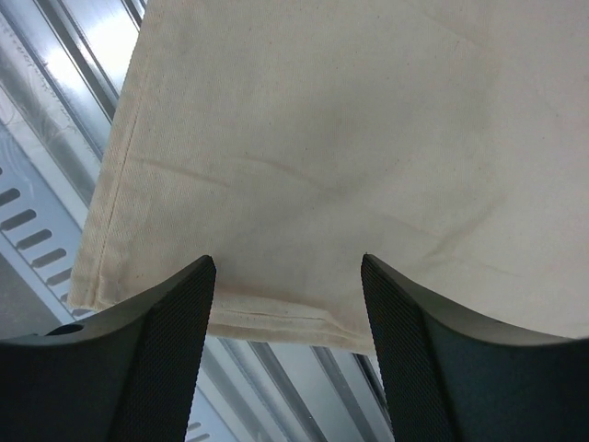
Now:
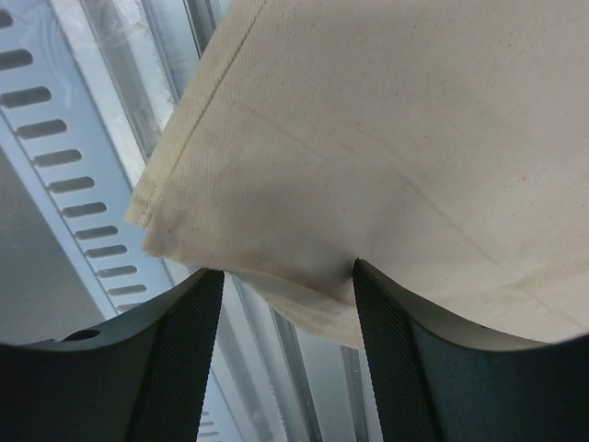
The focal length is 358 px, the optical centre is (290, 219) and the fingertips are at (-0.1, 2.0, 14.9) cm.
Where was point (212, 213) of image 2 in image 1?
[150, 254]
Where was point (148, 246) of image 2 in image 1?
[104, 294]
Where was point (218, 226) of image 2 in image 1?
[159, 265]
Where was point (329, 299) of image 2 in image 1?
[274, 301]
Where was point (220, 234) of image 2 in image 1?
[163, 271]
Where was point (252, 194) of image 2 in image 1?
[178, 227]
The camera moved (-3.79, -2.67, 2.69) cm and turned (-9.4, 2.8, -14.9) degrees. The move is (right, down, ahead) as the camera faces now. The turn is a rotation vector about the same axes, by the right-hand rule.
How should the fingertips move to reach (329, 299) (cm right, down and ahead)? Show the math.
Same point in image 1: (274, 301)
Lens distortion: small
Without the rotation = (274, 301) rotated by (9.4, -2.8, 14.9) degrees = (244, 233)
Parallax in x = 244 - 329 = -85 px
Pixels from centre = 244 - 290 = -46 px
Depth = (focal length × move right - pixels from centre × move ahead) / parallax = (358 × (-3.79) - (-46) × 2.69) / (-85) = (-1356.82 - (-123.74)) / (-85) = -1233.08 / (-85) = 14.5 cm
Right of the camera = (x - centre x) × depth / focal length = (329 - 290) × 14.5 / 358 = 1.6 cm
Down from the camera = (y - centre y) × depth / focal length = (299 - 219) × 14.5 / 358 = 3.2 cm
From the fingertips = (right, down, depth) - fingertips = (1.6, 3.2, 14.5) - (-0.1, 2.0, 14.9) = (1.7, 1.2, -0.4) cm
Between the fingers? yes
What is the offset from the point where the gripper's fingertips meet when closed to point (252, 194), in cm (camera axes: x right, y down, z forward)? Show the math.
Same point in image 1: (178, 227)
Lens distortion: small
Without the rotation = (178, 227) rotated by (9.4, -2.8, 14.9) degrees = (166, 136)
Parallax in x = 166 - 252 = -86 px
Pixels from centre = 166 - 290 = -124 px
Depth = (focal length × move right - pixels from centre × move ahead) / parallax = (358 × (-3.79) - (-124) × 2.69) / (-86) = (-1356.82 - (-333.56)) / (-86) = -1023.26 / (-86) = 11.9 cm
Right of the camera = (x - centre x) × depth / focal length = (252 - 290) × 11.9 / 358 = -1.3 cm
Down from the camera = (y - centre y) × depth / focal length = (194 - 219) × 11.9 / 358 = -0.8 cm
From the fingertips = (right, down, depth) - fingertips = (-1.3, -0.8, 11.9) - (-0.1, 2.0, 14.9) = (-1.2, -2.8, -3.0) cm
Between the fingers? no
